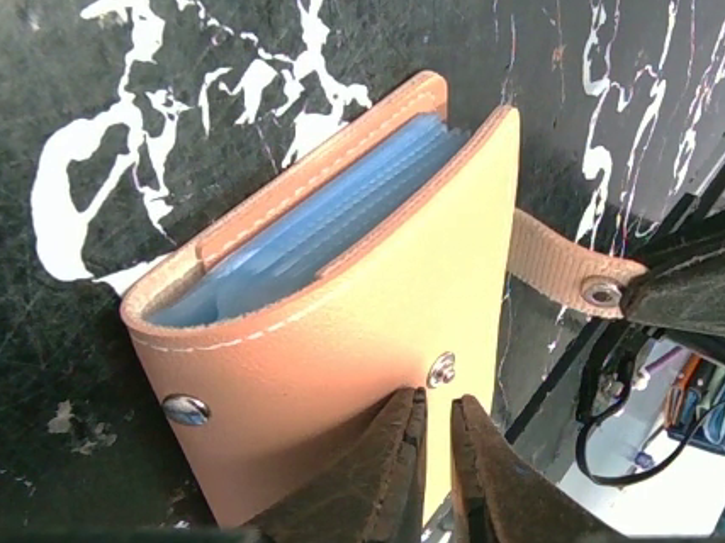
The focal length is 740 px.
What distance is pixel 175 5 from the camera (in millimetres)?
89

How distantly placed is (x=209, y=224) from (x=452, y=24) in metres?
0.060

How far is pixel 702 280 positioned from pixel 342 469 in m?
0.091

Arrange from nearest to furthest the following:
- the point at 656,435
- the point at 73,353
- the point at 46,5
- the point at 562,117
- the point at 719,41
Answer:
the point at 46,5 → the point at 73,353 → the point at 562,117 → the point at 719,41 → the point at 656,435

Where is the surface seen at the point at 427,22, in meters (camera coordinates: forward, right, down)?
(0.129, 0.012, -0.043)

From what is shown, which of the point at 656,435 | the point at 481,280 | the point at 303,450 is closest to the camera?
the point at 303,450

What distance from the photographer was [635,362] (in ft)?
1.304

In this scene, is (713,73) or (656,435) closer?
(713,73)

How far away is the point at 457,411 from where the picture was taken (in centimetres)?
13.4

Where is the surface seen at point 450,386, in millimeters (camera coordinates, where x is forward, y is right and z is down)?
(156, 19, 25)

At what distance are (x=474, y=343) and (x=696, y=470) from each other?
0.857 meters

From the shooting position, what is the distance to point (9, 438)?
9.6 cm

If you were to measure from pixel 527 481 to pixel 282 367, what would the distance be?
0.038 m

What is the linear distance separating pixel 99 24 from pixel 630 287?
11.9cm

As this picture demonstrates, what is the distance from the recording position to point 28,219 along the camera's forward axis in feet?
0.280

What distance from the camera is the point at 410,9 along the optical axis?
0.123 metres

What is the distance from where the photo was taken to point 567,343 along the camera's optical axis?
31.0 centimetres

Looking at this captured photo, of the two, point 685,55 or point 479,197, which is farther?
point 685,55

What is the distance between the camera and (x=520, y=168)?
18.7 centimetres

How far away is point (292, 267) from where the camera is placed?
10.9 centimetres

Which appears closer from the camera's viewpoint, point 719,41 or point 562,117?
point 562,117

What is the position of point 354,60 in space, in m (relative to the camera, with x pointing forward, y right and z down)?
(0.117, -0.001, -0.033)
